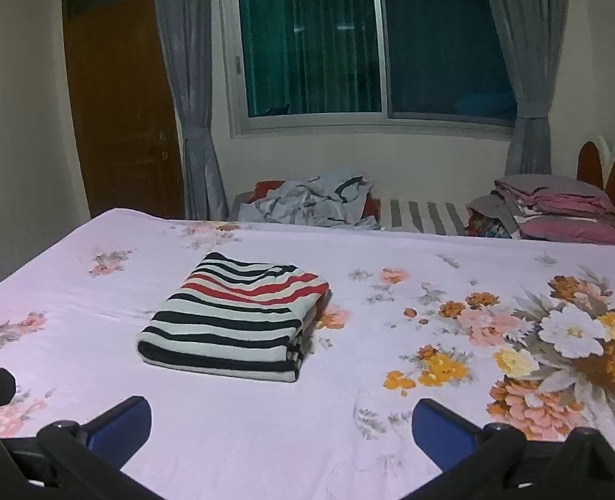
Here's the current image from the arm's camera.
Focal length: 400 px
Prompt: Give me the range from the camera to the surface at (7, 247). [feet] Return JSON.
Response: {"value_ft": 6.7}

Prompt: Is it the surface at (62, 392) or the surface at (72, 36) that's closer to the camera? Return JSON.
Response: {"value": "surface at (62, 392)"}

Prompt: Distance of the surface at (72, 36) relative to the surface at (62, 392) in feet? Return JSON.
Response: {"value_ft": 9.2}

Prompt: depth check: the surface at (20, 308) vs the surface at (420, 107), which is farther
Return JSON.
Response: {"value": "surface at (420, 107)"}

